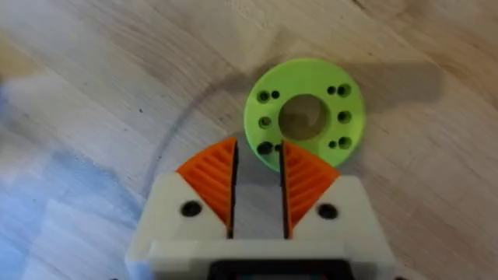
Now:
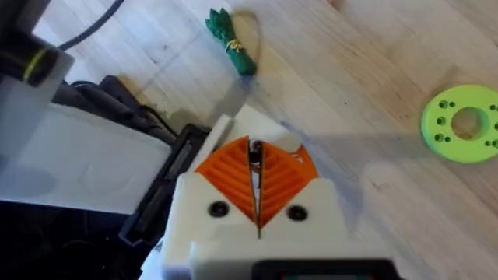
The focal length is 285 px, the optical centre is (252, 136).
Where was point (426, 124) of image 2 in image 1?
[245, 130]
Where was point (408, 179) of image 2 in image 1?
[249, 205]
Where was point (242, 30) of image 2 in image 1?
out of view
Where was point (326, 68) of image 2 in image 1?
[99, 59]
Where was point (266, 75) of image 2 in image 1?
[13, 84]
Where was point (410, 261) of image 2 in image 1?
out of view
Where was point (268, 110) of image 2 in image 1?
[33, 138]
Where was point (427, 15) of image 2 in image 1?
out of view
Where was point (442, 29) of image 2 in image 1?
out of view
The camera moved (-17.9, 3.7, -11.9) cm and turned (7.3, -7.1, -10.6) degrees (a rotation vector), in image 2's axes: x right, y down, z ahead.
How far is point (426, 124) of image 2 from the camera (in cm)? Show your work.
Match in image 1: (245, 130)
Lens distortion: small
With the camera's turn undone = (245, 130) rotated by (-7.3, 7.1, 10.6) degrees = (278, 168)
Shift in x = 278 − 426 = -148 px
Pixels from centre = 278 − 252 = 26 px
Depth = (focal length × move right − pixels from centre × move ahead) / shift = (285 × (-17.9) − 26 × (-11.9)) / (-148) = (-5101.5 − (-309.4)) / (-148) = -4792.1 / (-148) = 32.4 cm
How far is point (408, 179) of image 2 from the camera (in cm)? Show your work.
Match in image 1: (249, 205)
Lens distortion: small
With the camera's turn undone = (249, 205) rotated by (-7.3, 7.1, 10.6) degrees = (268, 247)
Shift in x = 268 − 408 = -140 px
Pixels from centre = 268 − 252 = 16 px
Depth = (focal length × move right − pixels from centre × move ahead) / shift = (285 × (-17.9) − 16 × (-11.9)) / (-140) = (-5101.5 − (-190.4)) / (-140) = -4911.1 / (-140) = 35.1 cm
